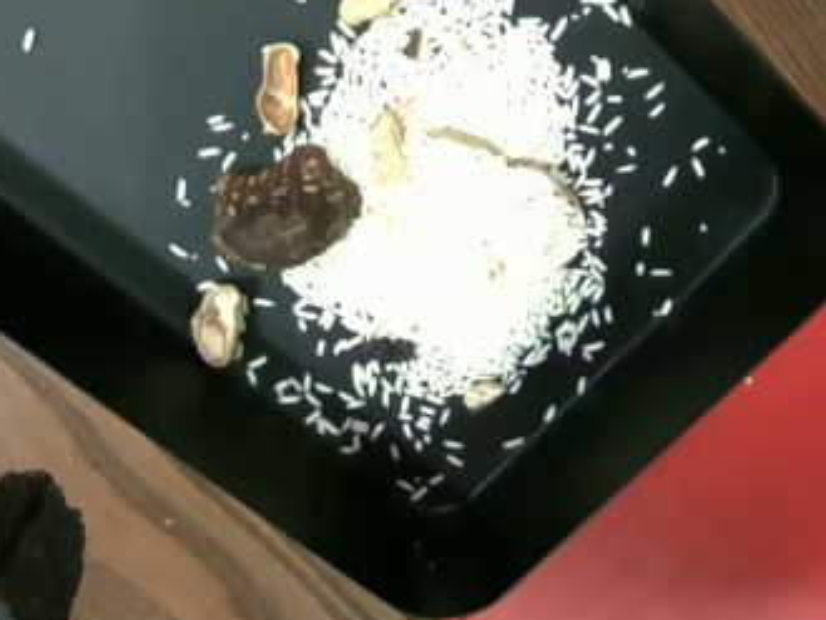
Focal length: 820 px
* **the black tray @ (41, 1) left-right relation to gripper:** left
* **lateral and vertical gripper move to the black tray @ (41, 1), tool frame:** 12 cm left, 3 cm up
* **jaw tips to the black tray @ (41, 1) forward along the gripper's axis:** 16 cm
